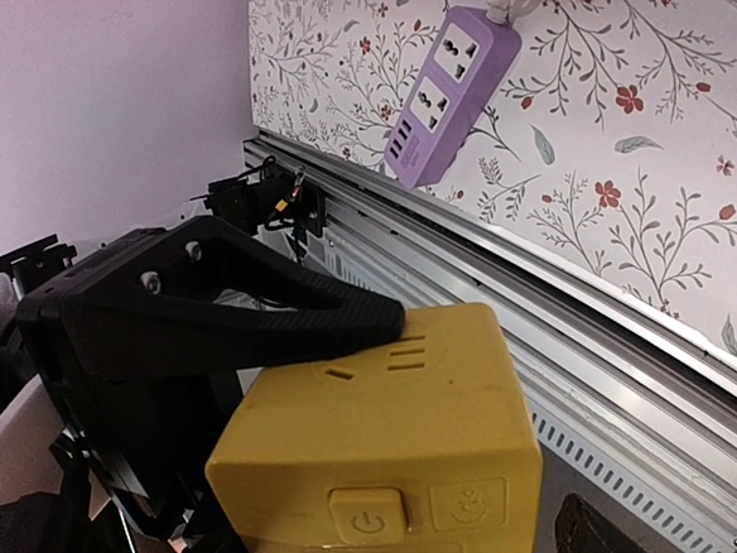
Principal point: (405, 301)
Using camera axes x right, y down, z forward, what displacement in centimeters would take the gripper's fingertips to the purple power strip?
(4.4, -21.8, 16.4)
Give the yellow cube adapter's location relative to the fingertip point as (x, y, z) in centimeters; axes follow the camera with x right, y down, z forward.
(-0.6, -2.5, -2.7)
